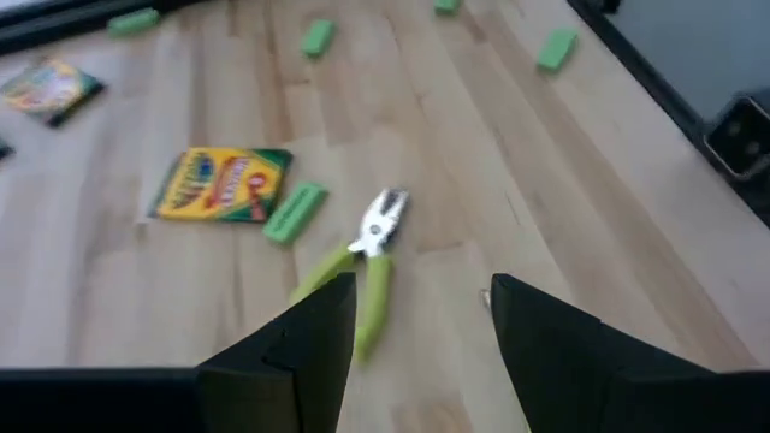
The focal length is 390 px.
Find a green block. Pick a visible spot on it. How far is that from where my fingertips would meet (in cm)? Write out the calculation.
Where the fingertips would meet: at (424, 288), depth ~ 11.0 cm
Green block: at (295, 213), depth ~ 30.1 cm
Ahead = object depth - fingertip depth = 30.1 - 11.0 = 19.1 cm
Right of the fingertips ~ -8.2 cm
Down from the fingertips ~ -2.4 cm
Total distance = sqrt(ahead**2 + right**2 + down**2) = sqrt(19.1**2 + (-8.2)**2 + (-2.4)**2) = 20.9 cm
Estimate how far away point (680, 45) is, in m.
0.353
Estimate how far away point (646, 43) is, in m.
0.358
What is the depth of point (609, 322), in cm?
24.2
